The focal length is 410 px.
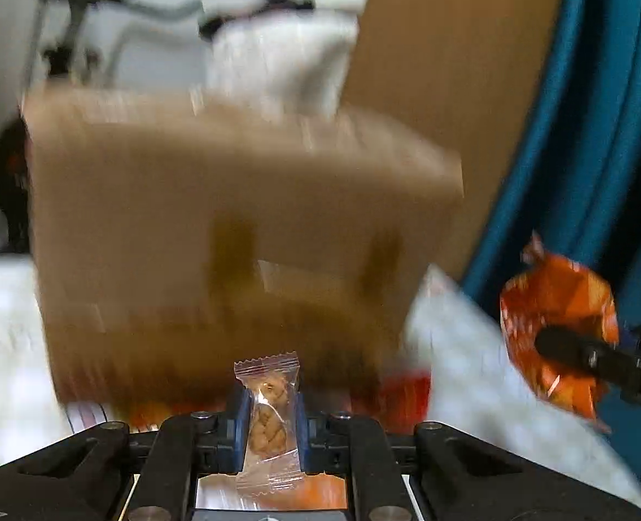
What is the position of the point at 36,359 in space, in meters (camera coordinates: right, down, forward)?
(-0.240, 0.080, 0.280)

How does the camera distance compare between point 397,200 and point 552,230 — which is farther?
point 552,230

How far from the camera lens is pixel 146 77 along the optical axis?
119.1 cm

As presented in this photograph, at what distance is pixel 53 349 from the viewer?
234 mm

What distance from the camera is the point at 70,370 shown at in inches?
9.72

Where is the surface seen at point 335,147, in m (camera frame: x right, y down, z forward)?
(0.010, -0.068, 0.240)

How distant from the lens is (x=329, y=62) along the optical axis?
2.575 feet

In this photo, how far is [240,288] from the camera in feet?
0.87

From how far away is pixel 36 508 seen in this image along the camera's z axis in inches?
1.85

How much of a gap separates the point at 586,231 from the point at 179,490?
0.67 m

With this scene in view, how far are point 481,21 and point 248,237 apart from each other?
58.1cm

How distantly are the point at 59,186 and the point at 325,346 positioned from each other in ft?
0.74

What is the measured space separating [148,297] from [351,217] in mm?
141

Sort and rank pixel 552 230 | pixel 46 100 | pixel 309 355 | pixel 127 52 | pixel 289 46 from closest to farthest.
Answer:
pixel 46 100, pixel 309 355, pixel 552 230, pixel 289 46, pixel 127 52

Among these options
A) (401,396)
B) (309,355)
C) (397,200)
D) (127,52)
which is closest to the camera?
(397,200)

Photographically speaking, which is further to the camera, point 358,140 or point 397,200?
point 397,200

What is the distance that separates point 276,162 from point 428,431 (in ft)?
0.58

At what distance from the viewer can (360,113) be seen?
2.113ft

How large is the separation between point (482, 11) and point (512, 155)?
25.1cm

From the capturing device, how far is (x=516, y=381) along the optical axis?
0.45 meters

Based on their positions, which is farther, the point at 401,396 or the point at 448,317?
the point at 448,317

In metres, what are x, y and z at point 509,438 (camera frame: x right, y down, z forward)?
(0.198, 0.174, 0.359)

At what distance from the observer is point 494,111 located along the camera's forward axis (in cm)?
61.4
